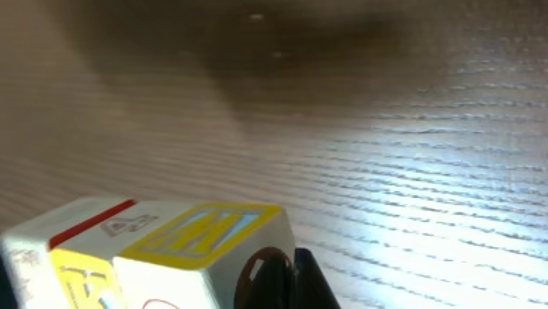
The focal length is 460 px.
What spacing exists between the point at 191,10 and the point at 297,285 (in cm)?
15.8

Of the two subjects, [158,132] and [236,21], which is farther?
[158,132]

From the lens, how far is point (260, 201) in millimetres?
211

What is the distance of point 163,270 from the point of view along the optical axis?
92mm

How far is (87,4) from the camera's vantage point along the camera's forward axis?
0.773 ft

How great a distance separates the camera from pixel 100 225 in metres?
0.122

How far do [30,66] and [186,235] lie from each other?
0.225 m

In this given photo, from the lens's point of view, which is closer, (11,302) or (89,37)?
(11,302)

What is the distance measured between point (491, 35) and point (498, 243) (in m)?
0.073

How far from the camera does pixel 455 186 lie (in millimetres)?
165

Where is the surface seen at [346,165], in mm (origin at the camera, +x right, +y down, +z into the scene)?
(29, 4, 185)

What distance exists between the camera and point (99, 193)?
0.271m

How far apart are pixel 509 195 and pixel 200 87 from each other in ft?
0.444

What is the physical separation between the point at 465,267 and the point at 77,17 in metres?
0.223

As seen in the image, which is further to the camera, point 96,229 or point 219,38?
point 219,38

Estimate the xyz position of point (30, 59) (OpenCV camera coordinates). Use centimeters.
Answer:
(-14.8, -5.8, 27.3)

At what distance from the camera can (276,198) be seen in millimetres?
207

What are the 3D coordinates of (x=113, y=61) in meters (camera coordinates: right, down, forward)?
(-0.084, -0.049, 0.236)

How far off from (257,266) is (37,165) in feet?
0.813

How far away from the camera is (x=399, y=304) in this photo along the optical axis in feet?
0.622

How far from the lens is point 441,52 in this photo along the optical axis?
0.154 metres

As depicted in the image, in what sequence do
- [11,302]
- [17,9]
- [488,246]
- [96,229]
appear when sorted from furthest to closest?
[17,9] → [488,246] → [11,302] → [96,229]

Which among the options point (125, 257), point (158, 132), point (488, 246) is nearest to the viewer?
point (125, 257)
